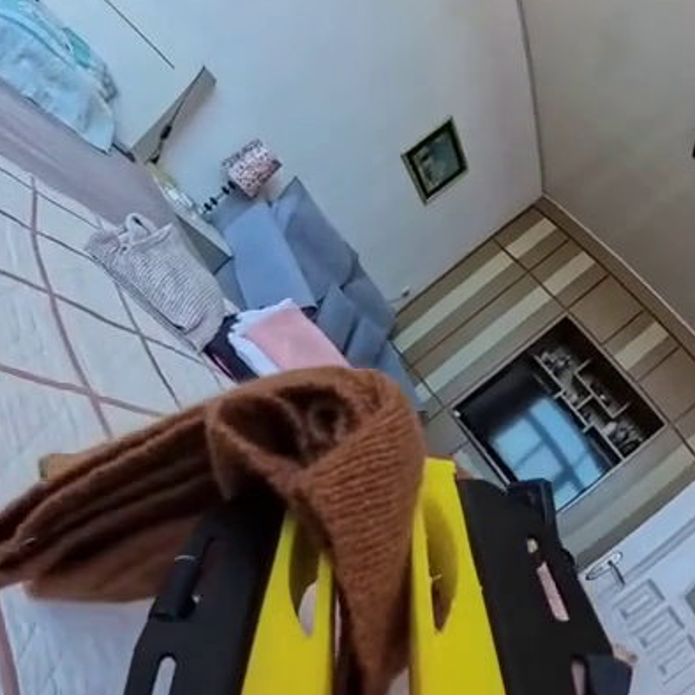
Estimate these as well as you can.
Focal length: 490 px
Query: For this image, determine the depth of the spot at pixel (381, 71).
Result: ~237.6 centimeters
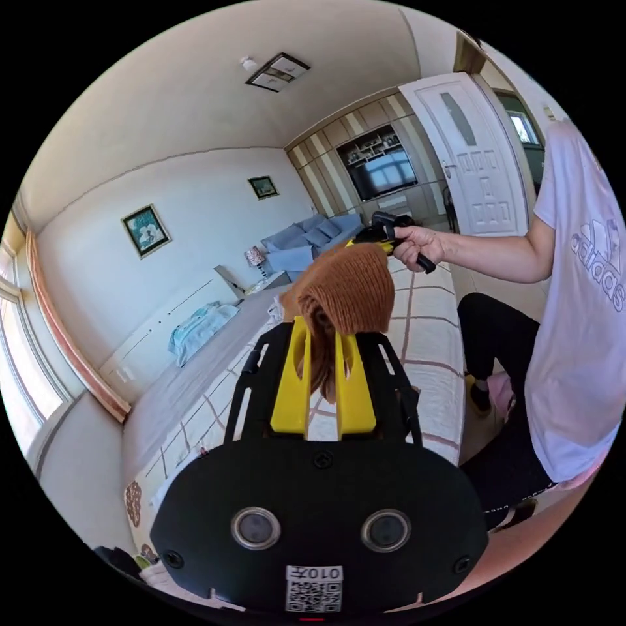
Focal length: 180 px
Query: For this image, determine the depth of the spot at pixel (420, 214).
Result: ~269.1 centimeters
